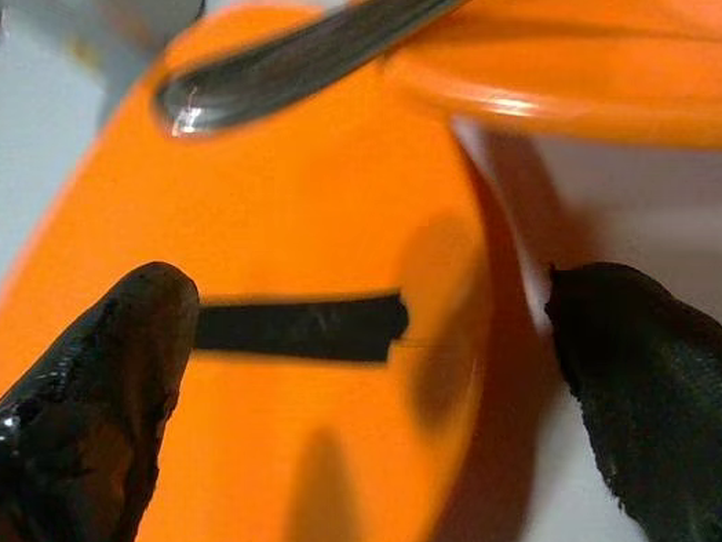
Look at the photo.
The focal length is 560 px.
Q: Tell me the distance between the camera and pixel (156,395). (in meters) Number only.
A: 0.079
Q: How far back from the lens is pixel (108,133) in meters? Number only.
A: 0.231
Q: Pixel (127,342) is less than 0.2 m from camera, true? Reply YES or NO.
A: YES
Q: Could you estimate how much farther pixel (318,385) is from the camera than pixel (86,408) in meters? Number only.
A: 0.061
Q: Pixel (671,326): less than 0.03 m from camera? Reply YES or NO.
A: NO
Q: Work out how far pixel (702,385) is from the camera's viewpoint. (in meters) Number only.
A: 0.065
Q: How much is the distance from pixel (671,326) to pixel (86,408) in meters? Number only.
A: 0.071
